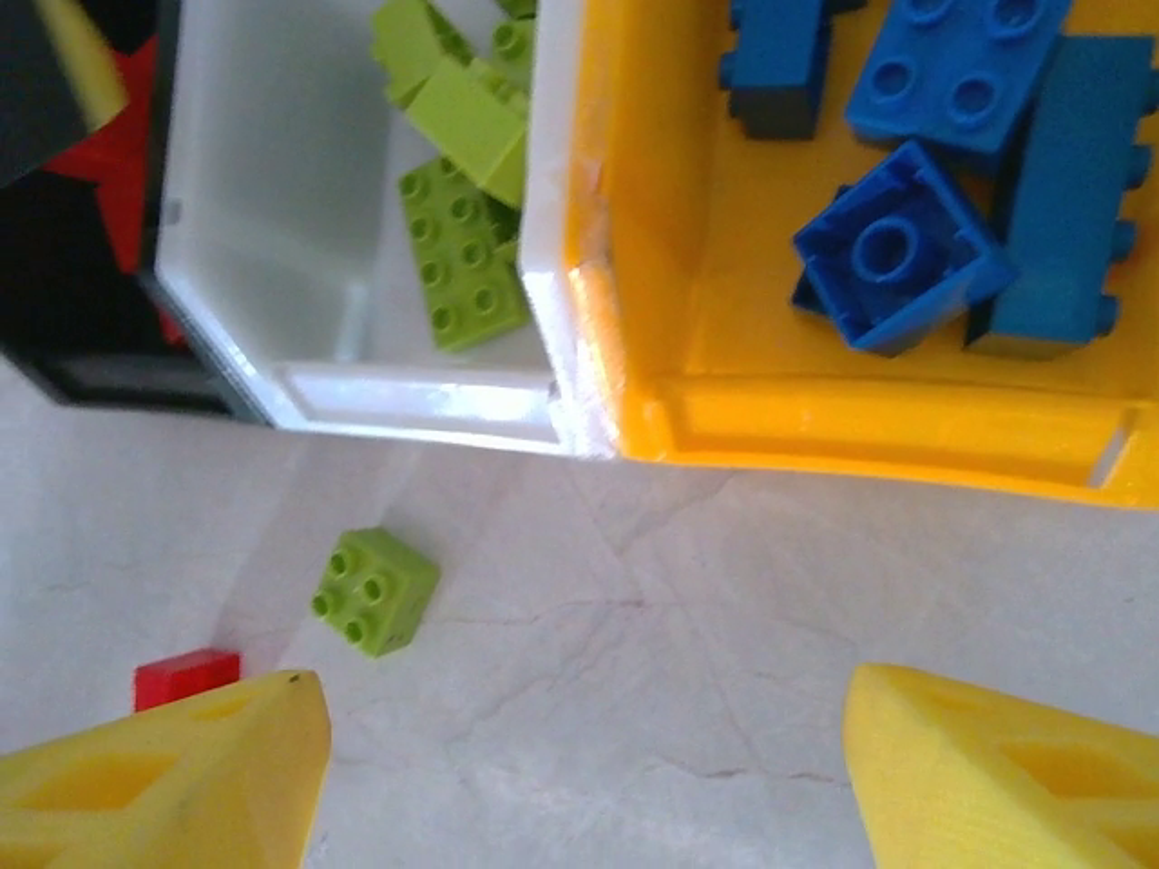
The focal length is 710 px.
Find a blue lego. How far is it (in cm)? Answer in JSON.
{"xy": [1060, 225], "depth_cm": 14.7}
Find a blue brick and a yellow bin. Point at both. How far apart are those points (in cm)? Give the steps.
Blue brick: at (955, 67), depth ≈ 14.2 cm
Yellow bin: at (685, 209), depth ≈ 18.6 cm
Offset across the image ≈ 5.0 cm
Depth offset = 18.6 − 14.2 = 4.4 cm
Total distance = √(offset across the image² + depth offset²) = √(5.0² + 4.4²) = 6.7 cm
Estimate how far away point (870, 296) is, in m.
0.159
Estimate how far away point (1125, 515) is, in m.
0.170
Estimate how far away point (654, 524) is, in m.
0.216
